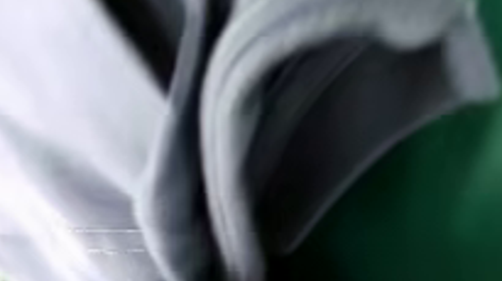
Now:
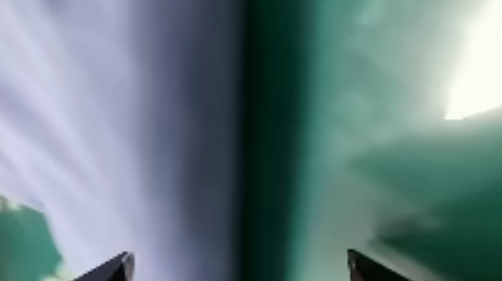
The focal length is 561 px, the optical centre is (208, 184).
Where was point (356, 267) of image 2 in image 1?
on the gripper
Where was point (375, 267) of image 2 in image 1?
on the gripper
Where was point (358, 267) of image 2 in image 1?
on the gripper
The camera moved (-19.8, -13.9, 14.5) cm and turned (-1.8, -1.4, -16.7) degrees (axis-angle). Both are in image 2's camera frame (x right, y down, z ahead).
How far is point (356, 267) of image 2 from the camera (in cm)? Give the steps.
In image 1: it moves with the camera, so can't triangulate
Estimated depth ≈ 16.2 cm
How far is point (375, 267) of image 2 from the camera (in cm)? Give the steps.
In image 1: it moves with the camera, so can't triangulate
Estimated depth ≈ 15.3 cm
